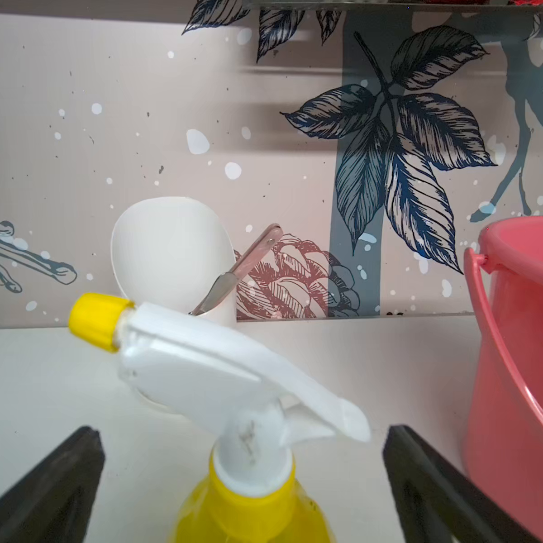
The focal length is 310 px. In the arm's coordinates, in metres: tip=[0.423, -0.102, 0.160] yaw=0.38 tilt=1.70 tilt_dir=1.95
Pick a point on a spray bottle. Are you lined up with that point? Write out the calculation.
Spray bottle: pixel (193, 364)
Where the gripper would land if it went straight down: (244, 437)
Offset right in the image ≈ -0.014 m
Offset up in the image ≈ -0.003 m
Image right, in the arm's axes = (cos(yaw), sin(yaw)) = (cos(0.38), sin(0.38)) = (0.929, 0.371)
Image up, in the arm's axes = (-sin(yaw), cos(yaw)) = (-0.371, 0.929)
Move = offset right × image right + offset up × image up = -0.014 × (0.929, 0.371) + (-0.003) × (-0.371, 0.929) = (-0.012, -0.008) m
Target = tip + move = (0.423, -0.102) + (-0.012, -0.008) = (0.411, -0.110) m
Distance to move = √((-0.012)² + (-0.008)²) = 0.014 m
Lined up (within 0.02 m)? 0.014 < 0.02, so yes
